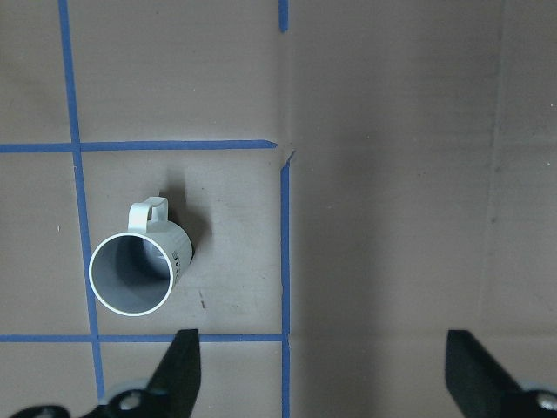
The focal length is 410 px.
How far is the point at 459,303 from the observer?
0.50 meters

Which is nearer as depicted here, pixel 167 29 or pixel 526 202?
pixel 167 29

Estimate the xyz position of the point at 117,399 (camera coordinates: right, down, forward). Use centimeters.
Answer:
(-4.1, 4.7, 9.9)

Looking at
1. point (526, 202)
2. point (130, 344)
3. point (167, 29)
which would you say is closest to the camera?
point (167, 29)

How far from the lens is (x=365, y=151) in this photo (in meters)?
0.47

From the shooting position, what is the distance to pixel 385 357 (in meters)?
0.52

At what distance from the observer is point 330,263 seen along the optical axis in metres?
0.49

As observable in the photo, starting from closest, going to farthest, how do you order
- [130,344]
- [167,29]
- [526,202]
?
[167,29], [526,202], [130,344]

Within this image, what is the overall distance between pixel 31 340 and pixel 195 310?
0.22 m

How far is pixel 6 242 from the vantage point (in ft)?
1.62

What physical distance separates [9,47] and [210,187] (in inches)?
10.57

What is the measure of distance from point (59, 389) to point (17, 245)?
19.9 cm

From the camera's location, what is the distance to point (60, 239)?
493 mm

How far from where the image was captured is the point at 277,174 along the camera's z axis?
18.72 inches

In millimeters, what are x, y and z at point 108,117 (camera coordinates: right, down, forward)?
(-203, -103, 464)

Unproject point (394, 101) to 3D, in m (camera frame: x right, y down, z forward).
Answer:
(0.123, -0.120, 0.459)

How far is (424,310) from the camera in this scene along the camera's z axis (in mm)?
505

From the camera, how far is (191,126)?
0.47m

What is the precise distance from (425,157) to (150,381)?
42.6 cm

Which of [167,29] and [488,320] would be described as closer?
[167,29]

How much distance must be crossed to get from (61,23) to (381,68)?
0.35 m

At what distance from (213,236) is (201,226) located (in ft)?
0.06

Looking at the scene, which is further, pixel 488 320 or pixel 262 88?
pixel 488 320
